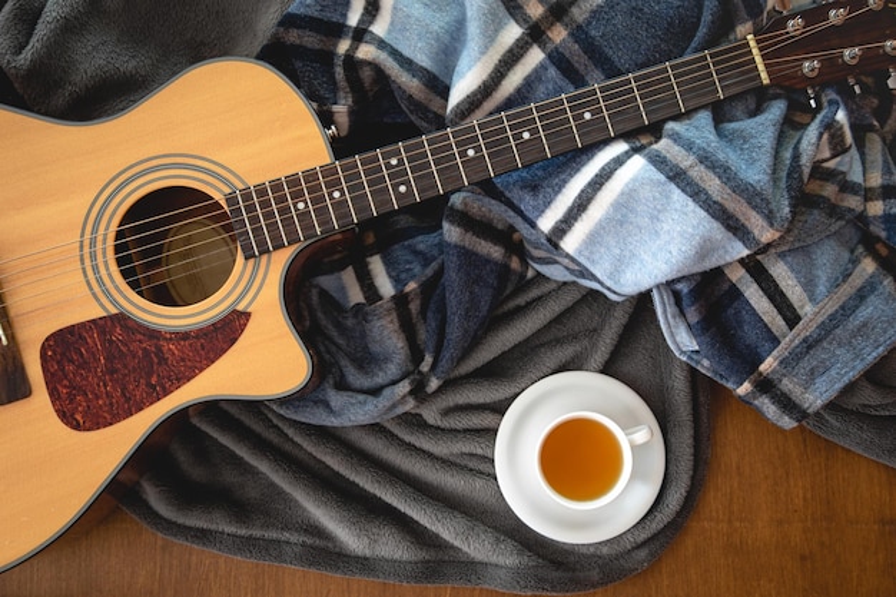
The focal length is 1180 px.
**Question:** Estimate how far from the lens the red tortoiseshell pickguard seen at column 126, row 365 is. A rough figure will do.
**Answer:** 37 inches

**Question:** Estimate how far from the lens the white saucer seen at column 527, row 447 is. A rough figure will do.
**Answer:** 40 inches

**Question:** Estimate how far from the lens the white teacup seen at column 587, row 458 is. A rough figure will do.
**Answer:** 40 inches

**Question:** Estimate how far from the lens the guitar neck seen at column 484, row 149 is. A rough figure will do.
**Answer:** 38 inches

**Question:** Estimate how far from the lens the fret wire seen at column 261, row 218 is. A rough figure will do.
**Answer:** 37 inches

**Question:** What is the true length of the red tortoiseshell pickguard seen at column 126, row 365, not its size in pixels? A rough figure will do.
**Answer:** 7 inches

**Question:** how wide the white teacup seen at column 587, row 458 is? A rough figure will do.
**Answer:** 3 inches

**Question:** Give me the width of the white saucer seen at column 527, row 447, please. A rough figure will do.
**Answer:** 6 inches

